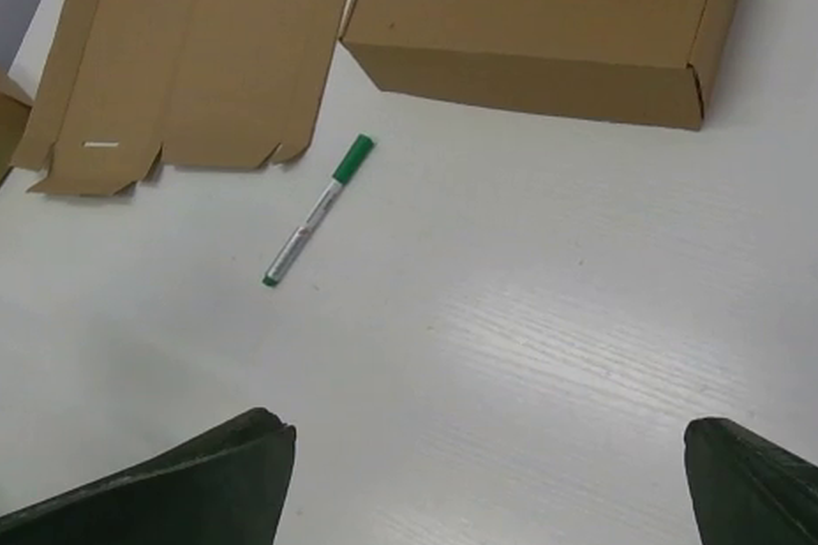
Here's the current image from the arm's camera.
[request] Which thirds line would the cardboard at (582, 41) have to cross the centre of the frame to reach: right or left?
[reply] Left.
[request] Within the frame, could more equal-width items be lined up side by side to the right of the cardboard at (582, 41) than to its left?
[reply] No.
